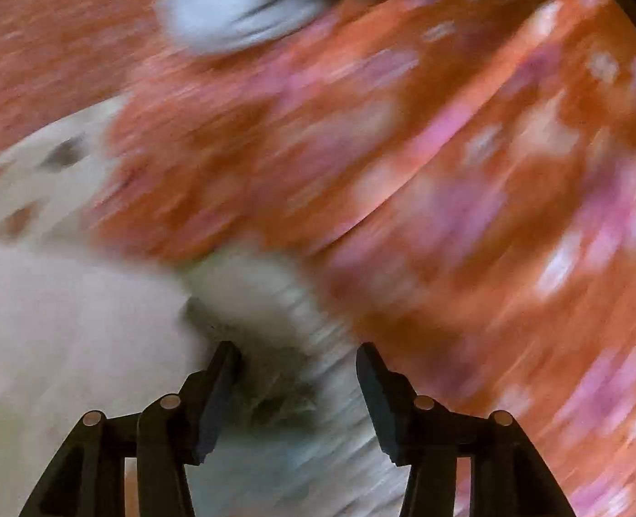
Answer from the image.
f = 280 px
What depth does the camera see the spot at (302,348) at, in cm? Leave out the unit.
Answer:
13.7
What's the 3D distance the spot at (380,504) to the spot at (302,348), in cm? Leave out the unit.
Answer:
8.9
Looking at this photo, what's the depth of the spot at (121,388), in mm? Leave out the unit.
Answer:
111
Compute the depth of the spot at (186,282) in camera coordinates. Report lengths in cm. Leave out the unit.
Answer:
15.8
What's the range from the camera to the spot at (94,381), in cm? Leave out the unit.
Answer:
10.7
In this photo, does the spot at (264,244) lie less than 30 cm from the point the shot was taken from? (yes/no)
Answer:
yes
